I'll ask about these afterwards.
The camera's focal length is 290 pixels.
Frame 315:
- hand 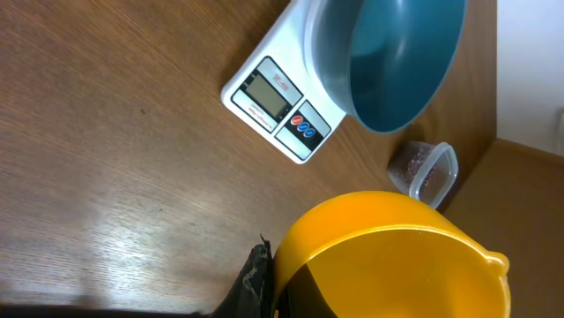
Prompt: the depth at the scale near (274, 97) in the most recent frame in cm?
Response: about 29.6 centimeters

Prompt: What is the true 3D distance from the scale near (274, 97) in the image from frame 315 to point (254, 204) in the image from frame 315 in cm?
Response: about 14.6 centimeters

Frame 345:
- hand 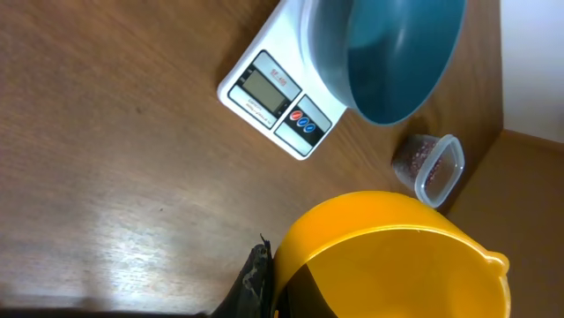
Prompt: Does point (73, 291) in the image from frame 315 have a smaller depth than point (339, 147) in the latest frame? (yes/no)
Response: yes

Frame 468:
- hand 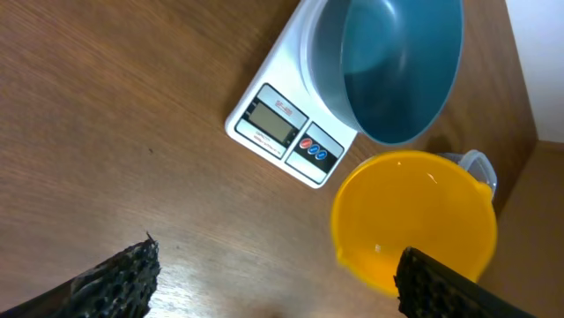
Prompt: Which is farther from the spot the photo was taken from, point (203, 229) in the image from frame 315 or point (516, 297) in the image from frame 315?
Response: point (516, 297) in the image from frame 315

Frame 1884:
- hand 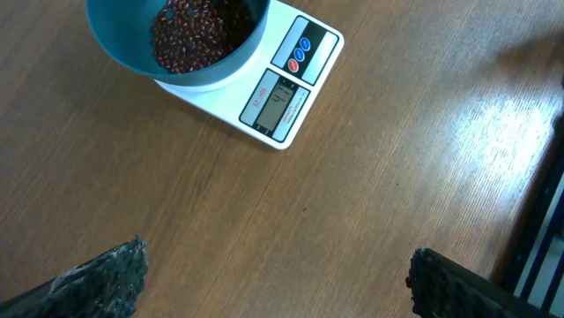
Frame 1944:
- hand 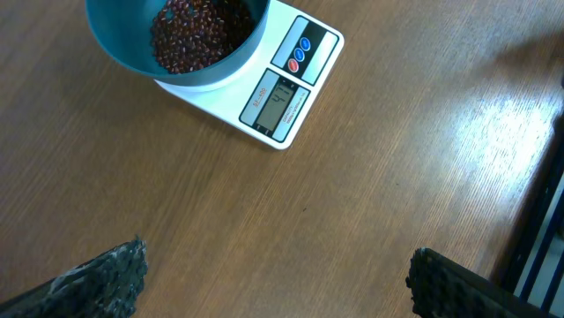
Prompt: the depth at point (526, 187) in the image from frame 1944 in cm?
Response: about 30.7 centimeters

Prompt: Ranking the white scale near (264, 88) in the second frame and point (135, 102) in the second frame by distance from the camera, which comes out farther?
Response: the white scale near (264, 88) in the second frame

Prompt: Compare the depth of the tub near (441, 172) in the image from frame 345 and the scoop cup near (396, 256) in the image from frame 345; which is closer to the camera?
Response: the scoop cup

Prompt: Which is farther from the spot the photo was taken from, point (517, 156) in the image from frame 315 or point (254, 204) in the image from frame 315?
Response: point (517, 156) in the image from frame 315

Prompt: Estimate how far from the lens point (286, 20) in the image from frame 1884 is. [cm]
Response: about 32.7 centimeters

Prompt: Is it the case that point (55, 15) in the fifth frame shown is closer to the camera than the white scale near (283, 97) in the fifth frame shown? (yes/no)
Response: no

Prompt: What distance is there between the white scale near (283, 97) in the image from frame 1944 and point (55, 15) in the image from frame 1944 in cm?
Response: about 32.5 centimeters

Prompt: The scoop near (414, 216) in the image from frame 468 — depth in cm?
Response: about 13.4 centimeters

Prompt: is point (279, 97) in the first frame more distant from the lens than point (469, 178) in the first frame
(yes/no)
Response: no

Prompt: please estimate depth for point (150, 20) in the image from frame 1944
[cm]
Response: about 31.1 centimeters

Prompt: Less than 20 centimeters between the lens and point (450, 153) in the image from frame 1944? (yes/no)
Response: no

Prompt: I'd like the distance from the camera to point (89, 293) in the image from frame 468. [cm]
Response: about 6.3 centimeters

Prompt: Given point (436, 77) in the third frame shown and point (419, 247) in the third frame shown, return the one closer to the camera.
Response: point (419, 247) in the third frame shown

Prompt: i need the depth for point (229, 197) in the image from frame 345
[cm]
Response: about 33.8 centimeters

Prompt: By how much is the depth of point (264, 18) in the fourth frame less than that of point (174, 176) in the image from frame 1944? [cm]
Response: 8.1 centimeters

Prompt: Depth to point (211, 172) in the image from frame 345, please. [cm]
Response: about 30.8 centimeters

